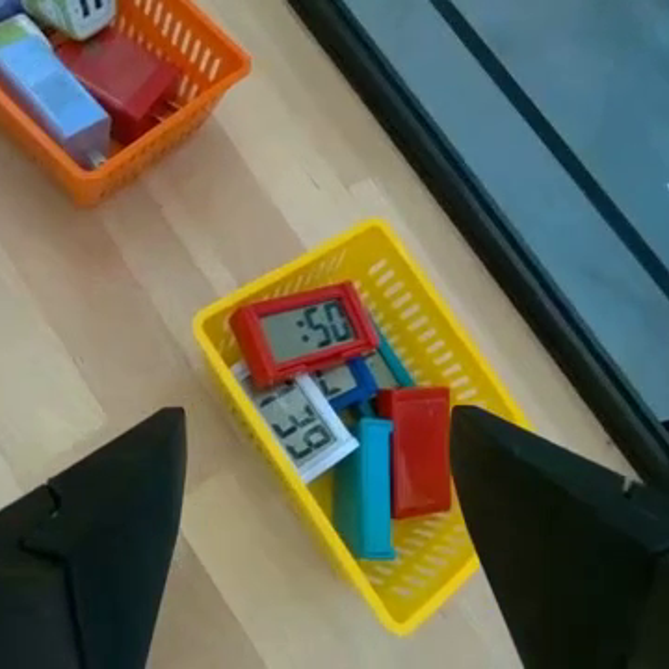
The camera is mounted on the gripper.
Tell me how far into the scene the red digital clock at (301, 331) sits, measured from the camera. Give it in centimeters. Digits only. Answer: 27
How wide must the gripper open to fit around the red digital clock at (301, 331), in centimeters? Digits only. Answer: 4
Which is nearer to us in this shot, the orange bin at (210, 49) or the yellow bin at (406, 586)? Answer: yellow bin
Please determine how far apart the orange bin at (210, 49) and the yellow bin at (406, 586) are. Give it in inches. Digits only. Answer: 11
